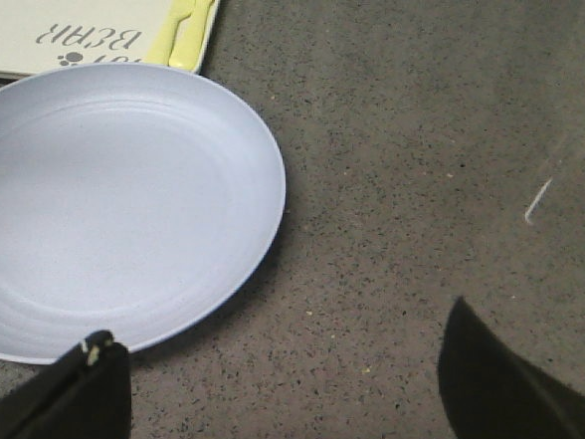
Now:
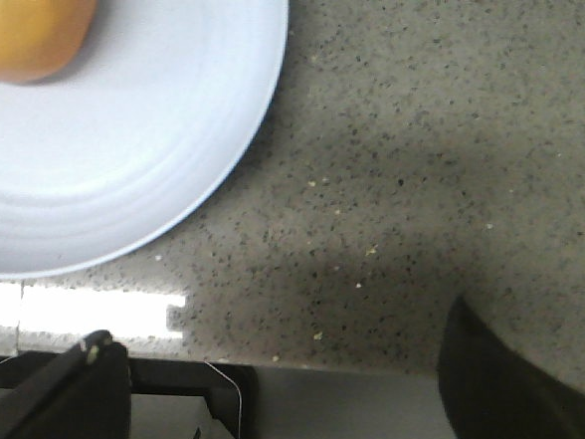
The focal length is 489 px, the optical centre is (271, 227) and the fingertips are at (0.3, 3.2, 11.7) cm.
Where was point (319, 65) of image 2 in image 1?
[310, 231]
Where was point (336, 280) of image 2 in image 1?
[337, 397]
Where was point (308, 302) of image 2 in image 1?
[311, 417]
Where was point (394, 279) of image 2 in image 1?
[390, 397]
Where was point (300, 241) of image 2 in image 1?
[302, 360]
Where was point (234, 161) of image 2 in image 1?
[242, 281]
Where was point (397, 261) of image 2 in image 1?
[391, 381]
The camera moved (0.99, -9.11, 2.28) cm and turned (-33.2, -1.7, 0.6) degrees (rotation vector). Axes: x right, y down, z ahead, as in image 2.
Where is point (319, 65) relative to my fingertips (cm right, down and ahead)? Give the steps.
Match in image 1: (310, 231)
Lens distortion: small
Corrected for the turn = (310, 231) rotated by (33.2, 1.7, -0.6) degrees = (332, -88)
Parallax in y = -88 - 65 = -153 px
Pixels from centre = -88 - 227 = -315 px
Depth = (focal length · move down - pixels from centre · move ahead) / parallax = (489 · (-9.11) - (-315) · 2.28) / (-153) = (-4454.79 - (-718.2)) / (-153) = -3736.59 / (-153) = 24.4 cm
Right of the camera = (x - centre x) · depth / focal length = (319 - 271) · 24.4 / 489 = 2.4 cm
Down from the camera = (y - centre y) · depth / focal length = (65 - 227) · 24.4 / 489 = -8.1 cm
Offset = (right, down, depth) - fingertips = (2.4, -8.1, 24.4) - (0.3, 3.2, 11.7) = (2.1, -11.3, 12.7) cm
If I closed now, would that point be between the fingertips? no
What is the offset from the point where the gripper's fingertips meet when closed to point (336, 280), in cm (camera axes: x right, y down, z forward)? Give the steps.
Match in image 1: (337, 397)
Lens distortion: small
Corrected for the turn = (337, 397) rotated by (33.2, 1.7, -0.6) degrees = (351, 104)
Parallax in y = 104 - 280 = -176 px
Pixels from centre = 104 - 227 = -123 px
Depth = (focal length · move down - pixels from centre · move ahead) / parallax = (489 · (-9.11) - (-123) · 2.28) / (-176) = (-4454.79 - (-280.44)) / (-176) = -4174.35 / (-176) = 23.7 cm
Right of the camera = (x - centre x) · depth / focal length = (336 - 271) · 23.7 / 489 = 3.2 cm
Down from the camera = (y - centre y) · depth / focal length = (280 - 227) · 23.7 / 489 = 2.6 cm
Offset = (right, down, depth) - fingertips = (3.2, 2.6, 23.7) - (0.3, 3.2, 11.7) = (2.9, -0.6, 12.0) cm
If I closed now, would that point be between the fingertips? no
